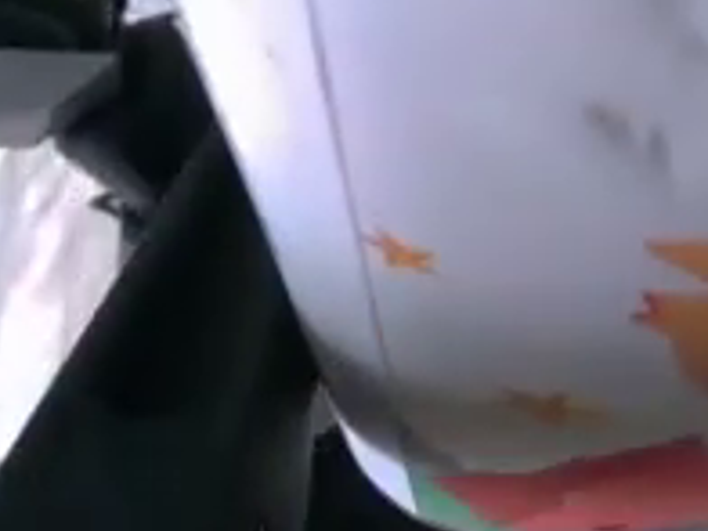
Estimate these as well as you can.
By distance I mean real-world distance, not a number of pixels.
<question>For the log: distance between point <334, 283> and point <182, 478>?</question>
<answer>Somewhere around 1.7 centimetres.</answer>
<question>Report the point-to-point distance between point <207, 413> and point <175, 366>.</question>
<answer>Roughly 0.5 centimetres.</answer>
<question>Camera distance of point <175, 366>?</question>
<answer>Depth: 9.0 centimetres.</answer>
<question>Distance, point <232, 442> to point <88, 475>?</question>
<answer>Just about 0.9 centimetres.</answer>
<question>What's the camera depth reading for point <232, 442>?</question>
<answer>Its depth is about 8.5 centimetres.</answer>
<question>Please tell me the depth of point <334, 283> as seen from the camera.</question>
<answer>Estimated at 7.8 centimetres.</answer>
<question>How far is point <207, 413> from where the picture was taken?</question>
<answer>Somewhere near 8.7 centimetres.</answer>
